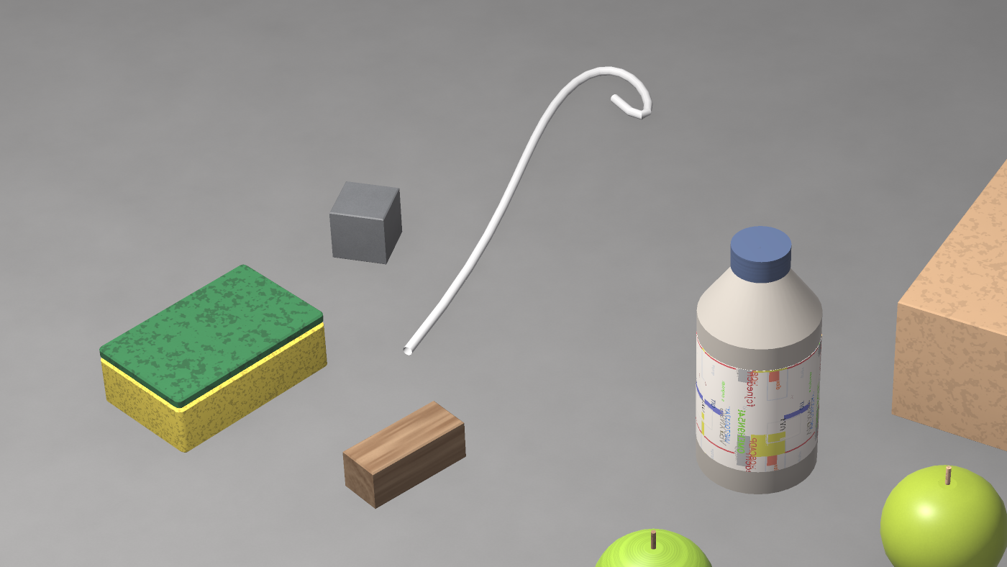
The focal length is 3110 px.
### Could you check if pixel [544, 21] is closer to the camera than 500 cm?
Yes

### Camera-to-sponge @ [213, 357] range? Answer in a sentence.
That's 164 cm.

### How long would a straight line from the bottle @ [758, 369] to the block @ [365, 222] be? Tell me briefly.
Straight line: 30 cm.

### Estimate how far from the lens pixel [585, 75] is. Tell me briefly.
Depth: 190 cm.

